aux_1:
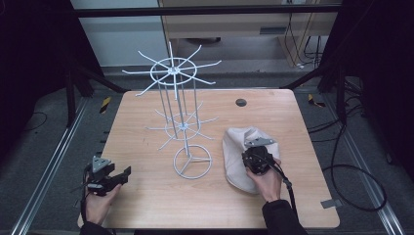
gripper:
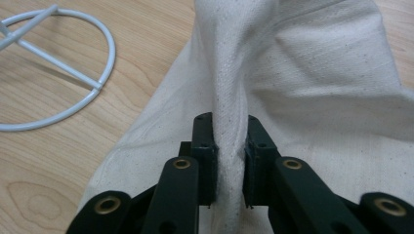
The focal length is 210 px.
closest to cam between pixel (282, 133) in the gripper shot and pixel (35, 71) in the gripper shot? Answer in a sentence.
Pixel (282, 133) in the gripper shot is in front.
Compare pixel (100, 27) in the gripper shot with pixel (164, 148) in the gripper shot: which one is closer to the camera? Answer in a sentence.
The nearer one is pixel (164, 148) in the gripper shot.
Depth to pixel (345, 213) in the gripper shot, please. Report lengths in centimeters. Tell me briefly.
Maybe 4.9 centimetres.
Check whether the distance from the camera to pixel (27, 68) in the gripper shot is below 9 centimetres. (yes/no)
No.
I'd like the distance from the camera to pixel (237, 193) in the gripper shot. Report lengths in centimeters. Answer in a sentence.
Its depth is about 8.0 centimetres.
